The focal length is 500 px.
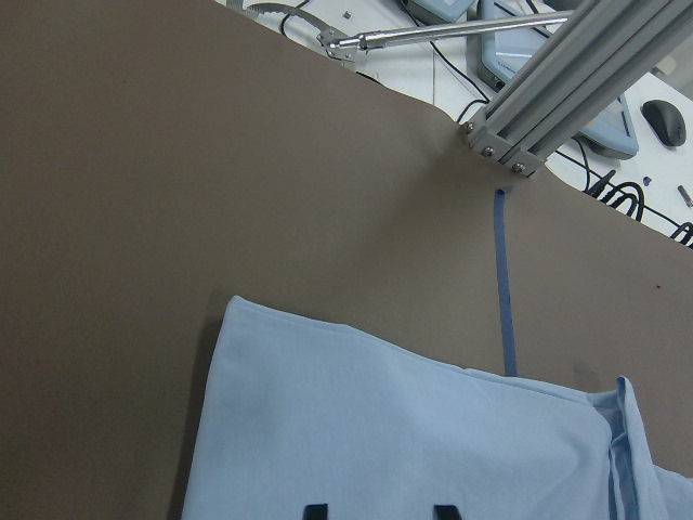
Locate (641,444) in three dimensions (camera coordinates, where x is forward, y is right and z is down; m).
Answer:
(0.343, 0.201, 0.124)

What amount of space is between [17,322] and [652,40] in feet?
1.30

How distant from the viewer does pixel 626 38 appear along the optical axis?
0.33 meters

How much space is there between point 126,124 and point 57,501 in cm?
19.1

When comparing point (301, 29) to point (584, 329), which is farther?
point (301, 29)

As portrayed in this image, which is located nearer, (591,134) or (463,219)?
(463,219)

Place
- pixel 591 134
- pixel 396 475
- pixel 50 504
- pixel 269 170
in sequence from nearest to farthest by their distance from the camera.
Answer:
pixel 50 504
pixel 396 475
pixel 269 170
pixel 591 134

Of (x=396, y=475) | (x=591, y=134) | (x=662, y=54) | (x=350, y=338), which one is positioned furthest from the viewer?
(x=591, y=134)

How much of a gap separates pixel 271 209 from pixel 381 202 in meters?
0.08

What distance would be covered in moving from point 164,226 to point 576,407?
28.1 cm

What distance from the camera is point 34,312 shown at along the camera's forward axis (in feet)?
0.69

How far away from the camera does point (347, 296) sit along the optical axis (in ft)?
0.96

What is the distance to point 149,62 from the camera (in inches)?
12.16

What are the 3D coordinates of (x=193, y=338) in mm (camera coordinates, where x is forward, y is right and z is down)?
(238, -73, 36)

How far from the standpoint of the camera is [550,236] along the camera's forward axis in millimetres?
418

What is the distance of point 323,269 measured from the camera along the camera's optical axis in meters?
0.29

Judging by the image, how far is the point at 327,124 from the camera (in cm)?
35.7

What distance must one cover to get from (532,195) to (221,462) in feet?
1.10

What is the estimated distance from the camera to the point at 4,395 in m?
0.19

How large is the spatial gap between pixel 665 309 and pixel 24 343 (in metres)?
0.48

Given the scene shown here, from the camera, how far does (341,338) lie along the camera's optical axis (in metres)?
0.28

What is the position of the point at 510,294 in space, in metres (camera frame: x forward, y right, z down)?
(0.359, 0.117, 0.022)
